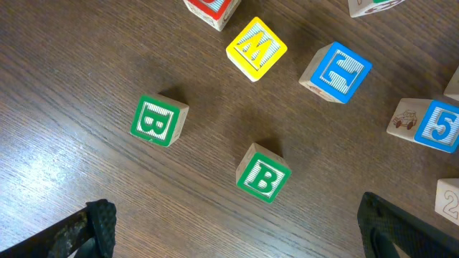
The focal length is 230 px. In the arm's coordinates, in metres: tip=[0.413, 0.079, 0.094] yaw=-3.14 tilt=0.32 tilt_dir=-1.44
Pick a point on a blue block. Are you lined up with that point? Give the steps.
Blue block: pixel (437, 133)
Where the gripper would land: (233, 152)
Gap right in the picture ~ 0.138 m
Gap up in the picture ~ 0.024 m
Picture right, in the arm's axes = (cos(yaw), sin(yaw)) = (cos(-3.14), sin(-3.14)) = (-1.000, -0.002)
Picture up, in the arm's axes = (-sin(yaw), cos(yaw)) = (0.002, -1.000)
Move = gap right * picture right + gap up * picture up = 0.138 * (-1.000, -0.002) + 0.024 * (0.002, -1.000) = (-0.138, -0.024) m
Goal = tip + move = (0.413, 0.079) + (-0.138, -0.024) = (0.275, 0.055) m
Distance to move = sqrt((-0.138)**2 + (-0.024)**2) = 0.140 m
Lined up (within 0.02 m)? 0.140 >= 0.02, so no
